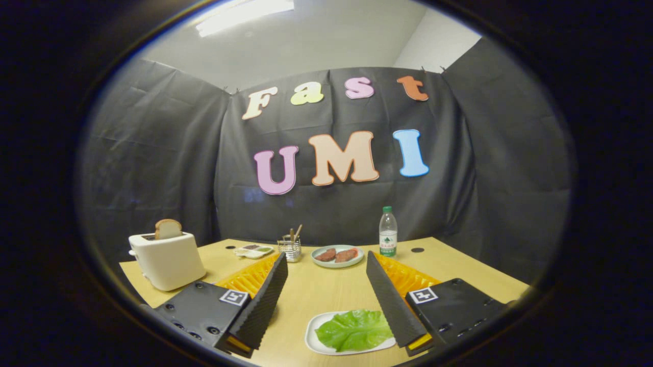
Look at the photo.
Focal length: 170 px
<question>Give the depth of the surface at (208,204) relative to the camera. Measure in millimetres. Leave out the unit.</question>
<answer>931</answer>
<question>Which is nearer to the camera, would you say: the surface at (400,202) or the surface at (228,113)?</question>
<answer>surface at (400,202)</answer>
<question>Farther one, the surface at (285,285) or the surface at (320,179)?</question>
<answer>surface at (320,179)</answer>
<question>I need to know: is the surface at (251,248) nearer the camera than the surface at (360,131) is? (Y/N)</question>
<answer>Y</answer>
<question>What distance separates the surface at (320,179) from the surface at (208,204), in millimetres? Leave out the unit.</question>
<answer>805</answer>
